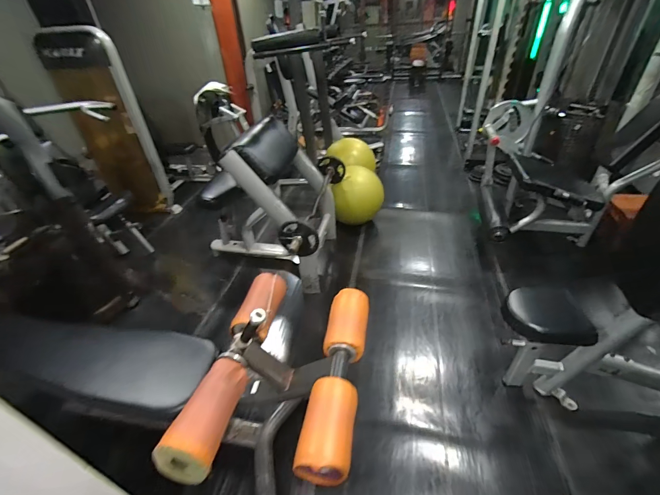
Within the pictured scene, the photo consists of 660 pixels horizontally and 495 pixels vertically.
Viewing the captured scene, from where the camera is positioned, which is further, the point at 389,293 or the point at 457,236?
the point at 457,236

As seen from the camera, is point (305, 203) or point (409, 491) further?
point (305, 203)

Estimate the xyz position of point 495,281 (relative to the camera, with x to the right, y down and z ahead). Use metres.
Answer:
(1.052, 0.216, 1.990)

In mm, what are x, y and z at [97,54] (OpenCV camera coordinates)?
(-1513, -1257, 2036)

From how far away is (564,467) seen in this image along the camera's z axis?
1.231 metres

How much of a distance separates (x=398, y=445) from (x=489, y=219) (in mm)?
1541

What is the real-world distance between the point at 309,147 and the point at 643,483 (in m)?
2.625

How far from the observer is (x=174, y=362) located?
1.201 meters

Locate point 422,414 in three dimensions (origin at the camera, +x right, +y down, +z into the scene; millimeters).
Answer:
(407, 736, 1379)

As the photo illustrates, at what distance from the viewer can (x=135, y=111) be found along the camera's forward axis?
2352 mm

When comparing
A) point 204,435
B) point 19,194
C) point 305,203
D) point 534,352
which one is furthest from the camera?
point 305,203

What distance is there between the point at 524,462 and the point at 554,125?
2114mm

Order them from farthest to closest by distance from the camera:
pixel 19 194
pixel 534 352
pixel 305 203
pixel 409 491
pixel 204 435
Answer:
1. pixel 305 203
2. pixel 19 194
3. pixel 534 352
4. pixel 409 491
5. pixel 204 435

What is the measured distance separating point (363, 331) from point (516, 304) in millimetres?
693

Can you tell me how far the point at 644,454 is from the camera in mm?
1176

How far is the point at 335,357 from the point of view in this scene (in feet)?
3.066

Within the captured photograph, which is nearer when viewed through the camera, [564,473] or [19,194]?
[564,473]

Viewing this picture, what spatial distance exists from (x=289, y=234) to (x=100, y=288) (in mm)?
1185

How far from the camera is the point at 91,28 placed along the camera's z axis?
1.990 m

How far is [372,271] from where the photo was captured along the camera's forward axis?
7.840ft

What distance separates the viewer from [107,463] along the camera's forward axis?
1459 millimetres

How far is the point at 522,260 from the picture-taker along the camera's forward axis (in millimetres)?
2148

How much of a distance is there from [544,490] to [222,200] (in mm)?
2152
